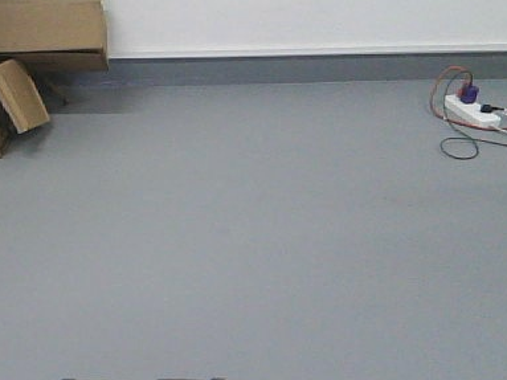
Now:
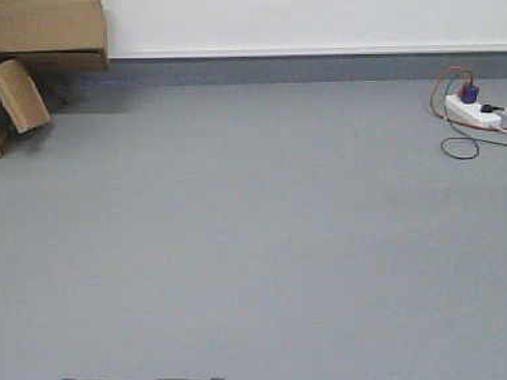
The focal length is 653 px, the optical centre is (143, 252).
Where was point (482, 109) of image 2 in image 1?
[482, 109]
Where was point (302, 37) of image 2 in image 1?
[302, 37]
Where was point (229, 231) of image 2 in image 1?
[229, 230]
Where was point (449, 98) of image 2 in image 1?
[448, 98]
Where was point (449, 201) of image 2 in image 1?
[449, 201]
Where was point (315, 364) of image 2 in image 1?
[315, 364]
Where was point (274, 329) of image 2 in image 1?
[274, 328]
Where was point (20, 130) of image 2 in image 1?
[20, 130]
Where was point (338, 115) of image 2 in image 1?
[337, 115]
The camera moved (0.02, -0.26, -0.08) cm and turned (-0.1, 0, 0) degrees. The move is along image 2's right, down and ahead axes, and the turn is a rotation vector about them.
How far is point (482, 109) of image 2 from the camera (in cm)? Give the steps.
Same point in image 1: (482, 109)
Lens distortion: small
Corrected for the turn = (482, 109) rotated by (0.1, 0, 0) degrees = (482, 108)
Shift in y = 108 − 109 = -1 px, too small to triangulate
Estimated depth ≈ 227.0 cm
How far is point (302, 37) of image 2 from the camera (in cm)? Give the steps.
Same point in image 1: (302, 37)
Lens distortion: small
Corrected for the turn = (302, 37) rotated by (0.1, 0, 0) degrees = (302, 36)
Shift in y = 36 − 37 = -1 px, too small to triangulate
Estimated depth ≈ 245.7 cm
